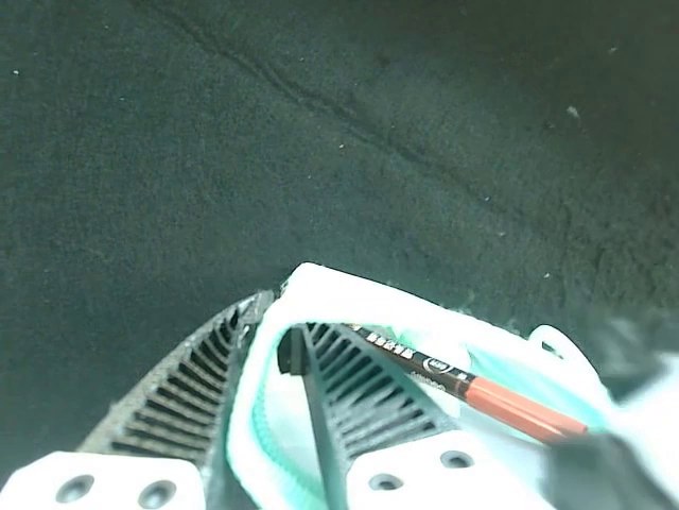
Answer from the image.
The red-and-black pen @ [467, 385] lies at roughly 13.0 cm from the camera.
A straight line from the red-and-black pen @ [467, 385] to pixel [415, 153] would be 10.8 cm long.
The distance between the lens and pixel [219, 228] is 18.9 cm.
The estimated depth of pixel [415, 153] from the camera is 20.4 cm.
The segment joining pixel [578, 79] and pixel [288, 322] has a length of 17.8 cm.
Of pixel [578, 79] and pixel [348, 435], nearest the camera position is pixel [348, 435].
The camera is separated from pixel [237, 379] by 10.4 cm.
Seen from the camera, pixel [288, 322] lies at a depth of 12.1 cm.
